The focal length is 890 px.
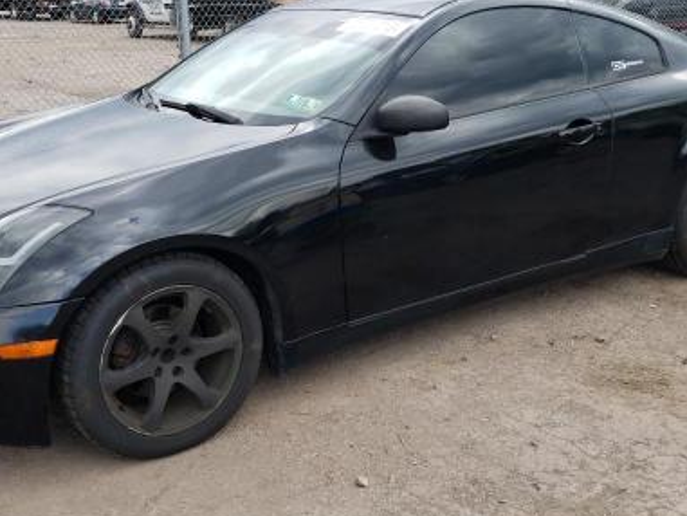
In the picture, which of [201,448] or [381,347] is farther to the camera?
[381,347]

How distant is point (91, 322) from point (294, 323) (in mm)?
766

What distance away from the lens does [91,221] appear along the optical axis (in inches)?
110

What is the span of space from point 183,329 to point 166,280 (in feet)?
0.63

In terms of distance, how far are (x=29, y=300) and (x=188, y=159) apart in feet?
2.50

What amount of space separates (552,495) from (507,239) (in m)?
1.22

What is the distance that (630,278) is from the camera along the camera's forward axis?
471cm

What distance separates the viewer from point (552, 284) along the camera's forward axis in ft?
14.6

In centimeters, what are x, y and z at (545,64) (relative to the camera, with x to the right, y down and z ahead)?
(88, -85, 390)

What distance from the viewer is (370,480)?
291cm

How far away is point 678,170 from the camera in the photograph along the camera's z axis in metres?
4.32

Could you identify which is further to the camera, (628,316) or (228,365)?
(628,316)

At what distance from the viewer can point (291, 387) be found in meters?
3.55

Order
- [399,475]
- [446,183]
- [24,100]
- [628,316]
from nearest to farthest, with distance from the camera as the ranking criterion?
1. [399,475]
2. [446,183]
3. [628,316]
4. [24,100]

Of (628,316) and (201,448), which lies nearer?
(201,448)

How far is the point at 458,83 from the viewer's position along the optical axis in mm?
3631

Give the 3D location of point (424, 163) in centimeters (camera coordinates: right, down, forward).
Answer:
(31, -36, 342)

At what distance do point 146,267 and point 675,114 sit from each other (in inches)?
106

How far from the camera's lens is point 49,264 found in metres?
2.70

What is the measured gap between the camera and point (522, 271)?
12.7ft

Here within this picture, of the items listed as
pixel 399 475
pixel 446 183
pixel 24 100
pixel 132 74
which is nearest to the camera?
pixel 399 475

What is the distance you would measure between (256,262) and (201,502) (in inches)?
31.7

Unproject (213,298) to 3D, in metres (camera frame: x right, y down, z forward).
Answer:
(-0.44, 0.14, 3.00)
